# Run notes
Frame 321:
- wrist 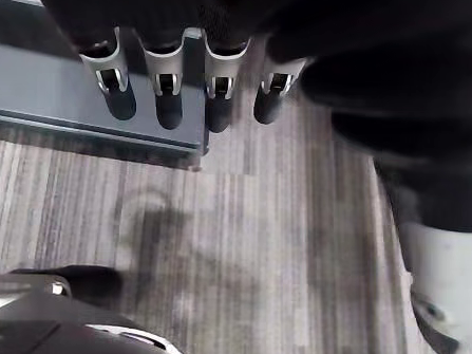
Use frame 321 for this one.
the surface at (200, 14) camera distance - 79mm.
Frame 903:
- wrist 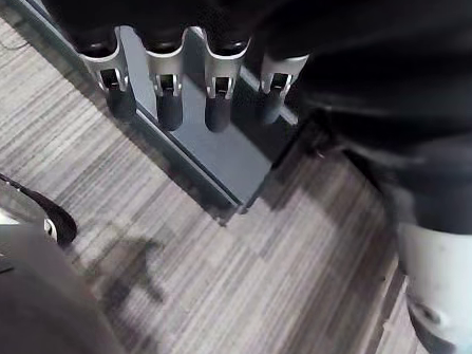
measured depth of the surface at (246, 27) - 78mm.
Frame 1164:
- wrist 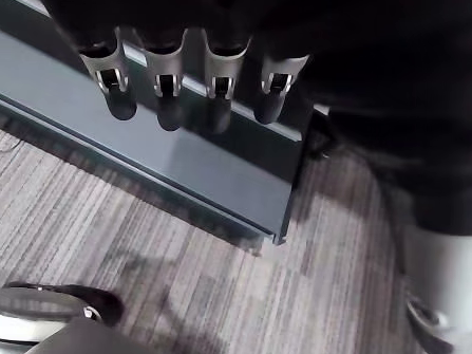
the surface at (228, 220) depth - 526mm.
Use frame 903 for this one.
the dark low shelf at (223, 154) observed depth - 546mm.
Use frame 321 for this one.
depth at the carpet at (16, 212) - 511mm.
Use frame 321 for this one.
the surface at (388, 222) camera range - 805mm.
